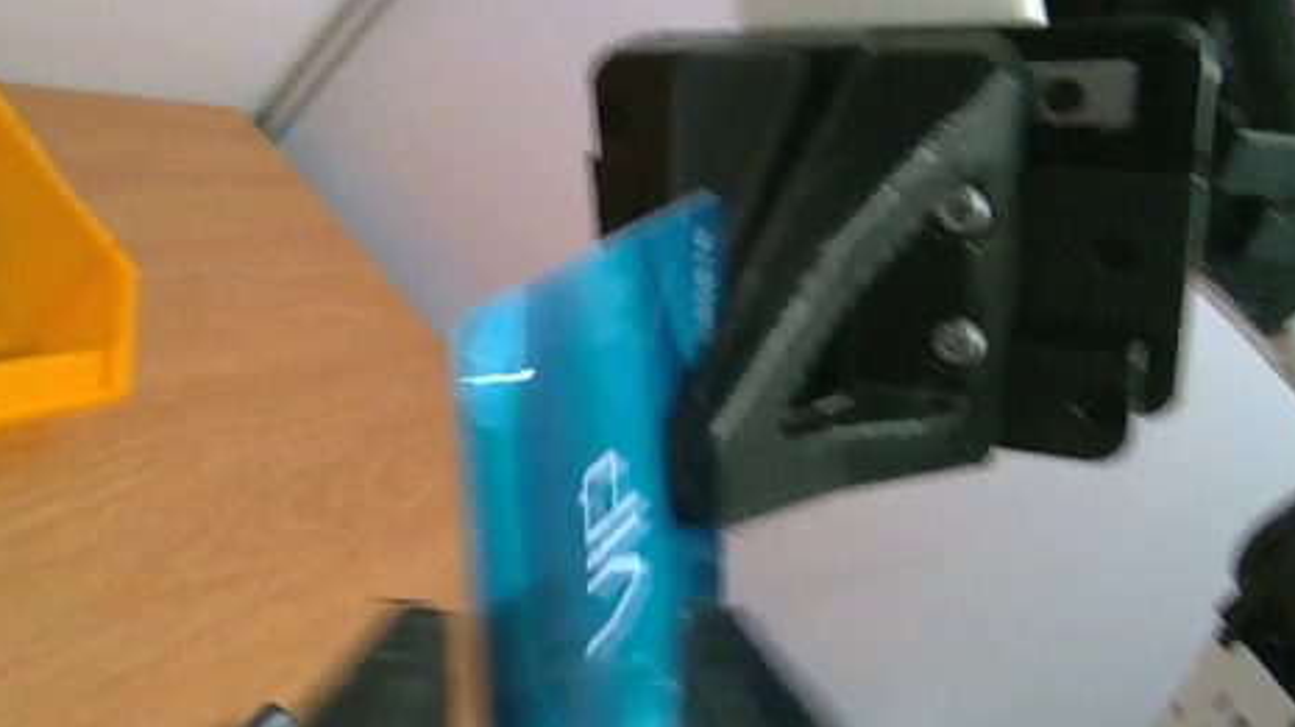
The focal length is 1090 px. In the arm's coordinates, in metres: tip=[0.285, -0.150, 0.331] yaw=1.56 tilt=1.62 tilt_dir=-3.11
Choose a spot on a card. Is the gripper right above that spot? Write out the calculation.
Card: at (594, 536)
Going straight down, the gripper lands at: (554, 671)
Error right in the picture ≈ -0.001 m
Error up in the picture ≈ 0.010 m
Picture right, in the arm's axes = (cos(yaw), sin(yaw)) = (cos(1.56), sin(1.56)) = (0.011, 1.000)
Picture up, in the arm's axes = (-sin(yaw), cos(yaw)) = (-1.000, 0.011)
Move = error right × picture right + error up × picture up = -0.001 × (0.011, 1.000) + 0.010 × (-1.000, 0.011) = (-0.010, -0.001) m
New position = tip + move = (0.285, -0.150) + (-0.010, -0.001) = (0.275, -0.151) m
Length of the move = √((-0.010)² + (-0.001)²) = 0.010 m
Lined up (within 0.02 m)? 0.010 < 0.02, so yes
